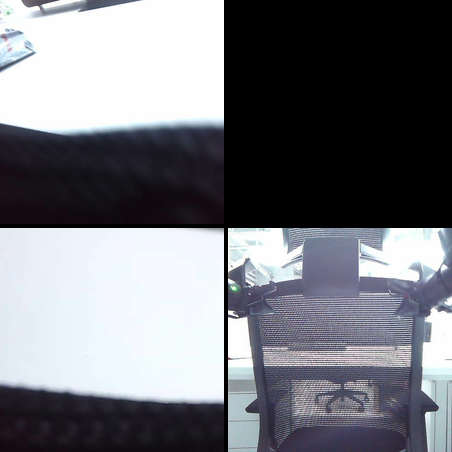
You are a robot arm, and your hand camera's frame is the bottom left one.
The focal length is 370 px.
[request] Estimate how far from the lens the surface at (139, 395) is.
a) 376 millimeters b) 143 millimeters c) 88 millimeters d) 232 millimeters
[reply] a
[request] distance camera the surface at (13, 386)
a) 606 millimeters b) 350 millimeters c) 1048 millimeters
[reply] b
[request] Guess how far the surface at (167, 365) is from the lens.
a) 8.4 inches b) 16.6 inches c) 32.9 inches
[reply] b
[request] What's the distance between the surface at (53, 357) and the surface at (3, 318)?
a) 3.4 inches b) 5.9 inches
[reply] a
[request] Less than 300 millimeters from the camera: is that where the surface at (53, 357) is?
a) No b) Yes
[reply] a
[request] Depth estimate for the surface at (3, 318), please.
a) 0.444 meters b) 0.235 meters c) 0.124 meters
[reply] a
